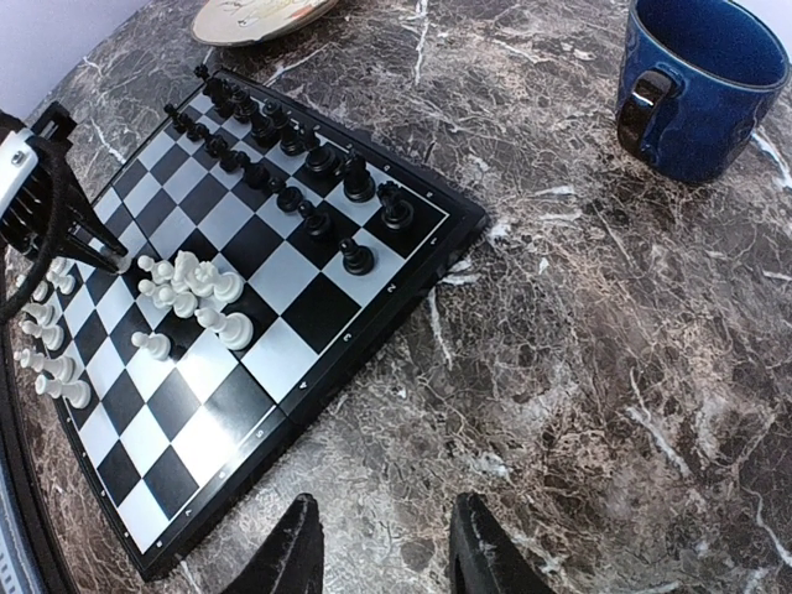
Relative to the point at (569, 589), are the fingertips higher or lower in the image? The fingertips are higher in the image.
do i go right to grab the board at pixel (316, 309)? No.
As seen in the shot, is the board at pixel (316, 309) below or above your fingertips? The board at pixel (316, 309) appears above the fingertips in the shot.
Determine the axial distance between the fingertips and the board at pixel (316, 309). About 12.6 centimetres along the axis.
